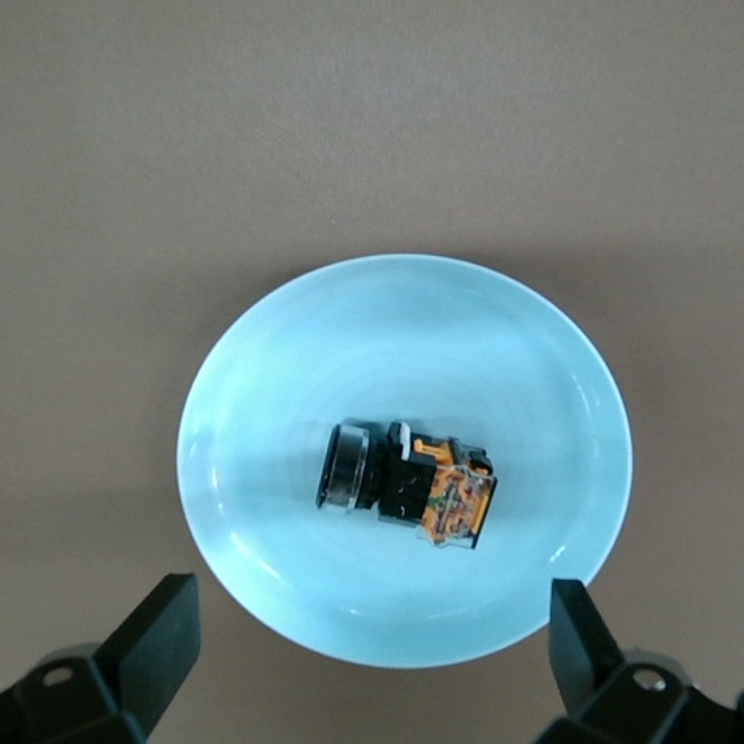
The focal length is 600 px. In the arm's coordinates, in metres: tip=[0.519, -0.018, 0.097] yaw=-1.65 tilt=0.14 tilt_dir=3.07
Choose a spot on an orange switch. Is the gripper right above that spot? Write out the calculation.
Orange switch: at (413, 484)
Where the gripper would land: (388, 481)
Offset right in the picture ≈ 0.009 m
Offset up in the picture ≈ -0.001 m
Picture right, in the arm's axes = (cos(yaw), sin(yaw)) = (cos(-1.65), sin(-1.65)) = (-0.079, -0.997)
Picture up, in the arm's axes = (-sin(yaw), cos(yaw)) = (0.997, -0.079)
Move = offset right × picture right + offset up × picture up = 0.009 × (-0.079, -0.997) + (-0.001) × (0.997, -0.079) = (-0.002, -0.009) m
New position = tip + move = (0.519, -0.018) + (-0.002, -0.009) = (0.517, -0.027) m
Distance to move = √((-0.002)² + (-0.009)²) = 0.009 m
Lined up (within 0.02 m)? 0.009 < 0.02, so yes
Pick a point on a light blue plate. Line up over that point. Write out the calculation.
Light blue plate: at (276, 403)
Where the gripper would land: (388, 481)
Offset right in the picture ≈ -0.047 m
Offset up in the picture ≈ 0.024 m
Picture right, in the arm's axes = (cos(yaw), sin(yaw)) = (cos(-1.65), sin(-1.65)) = (-0.079, -0.997)
Picture up, in the arm's axes = (-sin(yaw), cos(yaw)) = (0.997, -0.079)
Move = offset right × picture right + offset up × picture up = -0.047 × (-0.079, -0.997) + 0.024 × (0.997, -0.079) = (0.028, 0.045) m
New position = tip + move = (0.519, -0.018) + (0.028, 0.045) = (0.547, 0.027) m
Distance to move = √(0.028² + 0.045²) = 0.053 m
Lined up before moving (within 0.02 m)? 0.053 ≥ 0.02, so no
